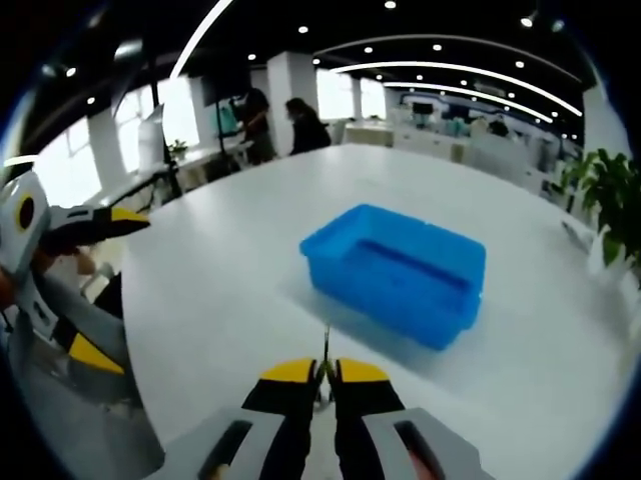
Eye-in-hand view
the point at (463, 238) depth (from camera) (m): 0.20
distance the container at (395, 271) to the point at (284, 95) (m): 4.03
the point at (351, 106) depth value (m): 4.70
closer to viewer the container at (395, 271) vs the point at (250, 122): container at (395, 271)
distance the point at (351, 106) to the point at (463, 238) (m): 6.05
camera depth of the point at (240, 302) (m): 0.22
the point at (284, 95) depth value (m): 2.96
distance the point at (329, 165) to the point at (210, 178) (m): 2.18
